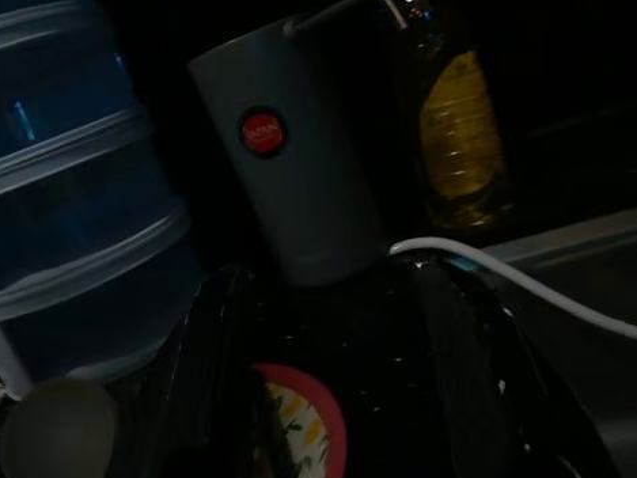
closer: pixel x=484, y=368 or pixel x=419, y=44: pixel x=484, y=368
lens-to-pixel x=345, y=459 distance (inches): 11.3
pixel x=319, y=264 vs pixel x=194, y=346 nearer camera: pixel x=194, y=346
